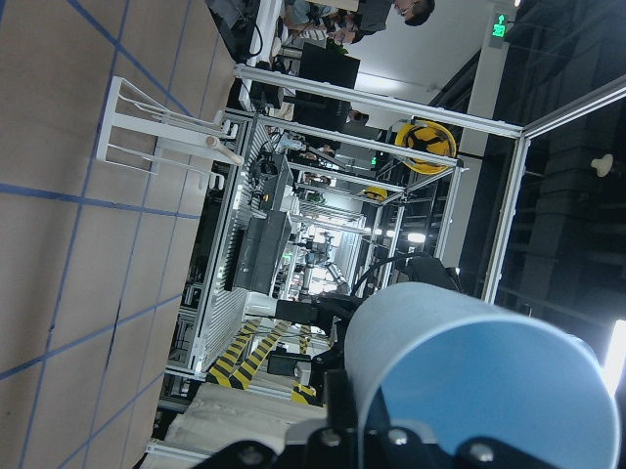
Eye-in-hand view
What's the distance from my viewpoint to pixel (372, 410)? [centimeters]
about 12.8 centimeters
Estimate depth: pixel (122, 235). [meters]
about 0.857 meters
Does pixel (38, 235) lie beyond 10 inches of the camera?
yes
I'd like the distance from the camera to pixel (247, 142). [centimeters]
about 192.9 centimeters
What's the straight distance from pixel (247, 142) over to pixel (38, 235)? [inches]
about 55.0 inches
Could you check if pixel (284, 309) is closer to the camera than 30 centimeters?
no
